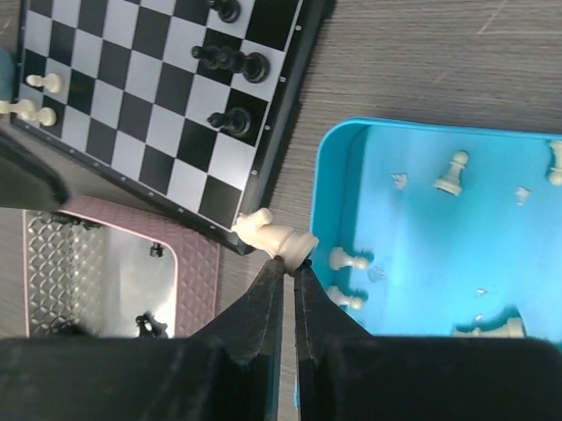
Input: Does the surface at (215, 208) appear deeper in the image than the surface at (474, 243)?
Output: Yes
Input: Does the surface at (93, 347) appear deeper in the image than the surface at (514, 162)?
Output: No
Input: Does the surface at (422, 205) appear deeper in the image than the surface at (50, 229)?
Output: No
Input: Depth of the surface at (35, 328) from the viewer? Roughly is fine.
Output: 38 centimeters
Input: Estimate the true distance between the surface at (514, 162) and the surface at (215, 208). Roughly is fine.
Output: 19 centimeters
Input: Distance between the surface at (422, 205) and the surface at (35, 328) please
Roughly is fine.
Output: 36 centimeters
